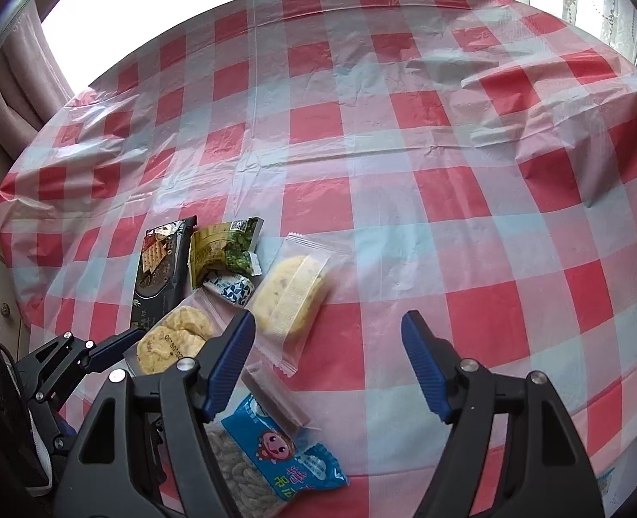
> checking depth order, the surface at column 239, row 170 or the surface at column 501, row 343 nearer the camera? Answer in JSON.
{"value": "surface at column 501, row 343"}
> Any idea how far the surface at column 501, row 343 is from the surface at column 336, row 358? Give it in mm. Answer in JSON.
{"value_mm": 106}
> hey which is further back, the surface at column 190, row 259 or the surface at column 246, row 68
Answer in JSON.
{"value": "surface at column 246, row 68"}
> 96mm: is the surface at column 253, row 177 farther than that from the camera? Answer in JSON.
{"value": true}
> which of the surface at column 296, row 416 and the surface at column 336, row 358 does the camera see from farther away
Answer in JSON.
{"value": "surface at column 336, row 358"}
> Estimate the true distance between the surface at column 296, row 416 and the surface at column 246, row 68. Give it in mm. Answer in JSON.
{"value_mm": 381}
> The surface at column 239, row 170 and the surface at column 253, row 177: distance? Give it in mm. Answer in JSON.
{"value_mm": 23}
